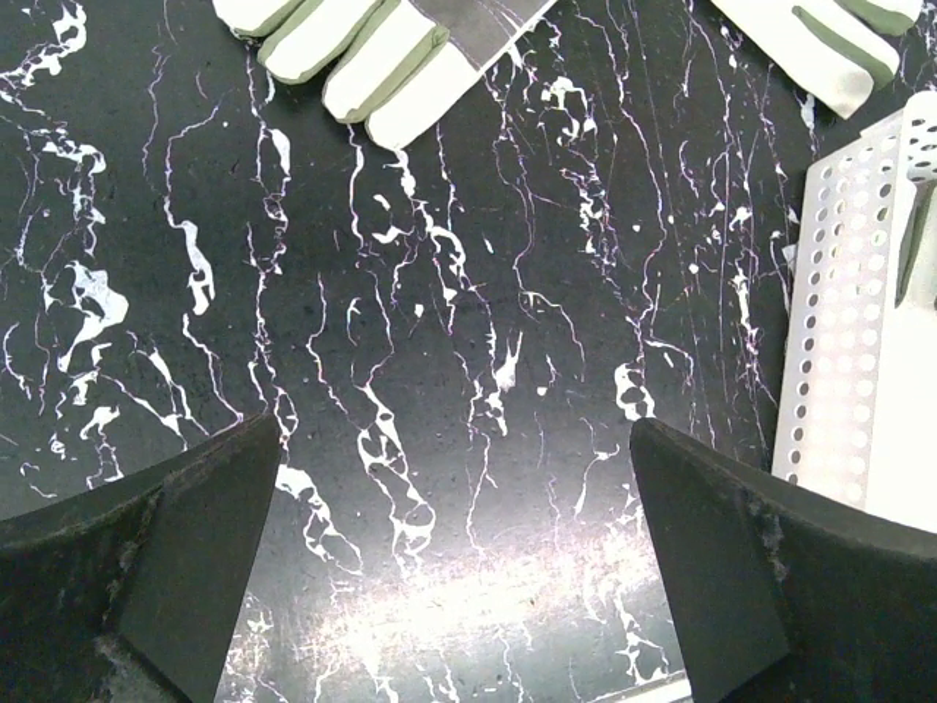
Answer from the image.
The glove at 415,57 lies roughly 10.9 inches from the fingertips.
